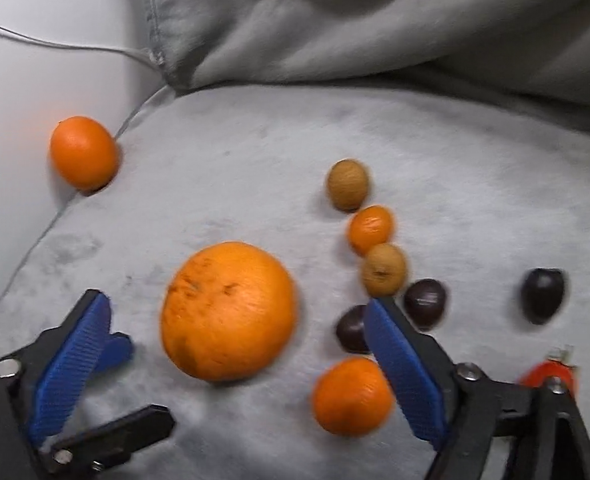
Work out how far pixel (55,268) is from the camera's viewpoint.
About 10.6 in.
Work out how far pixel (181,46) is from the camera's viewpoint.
About 10.9 in.
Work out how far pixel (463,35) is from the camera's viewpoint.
About 6.8 in.
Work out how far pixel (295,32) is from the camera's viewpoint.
About 9.8 in.
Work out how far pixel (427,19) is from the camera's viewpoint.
About 7.1 in.
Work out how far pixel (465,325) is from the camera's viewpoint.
About 6.5 in.
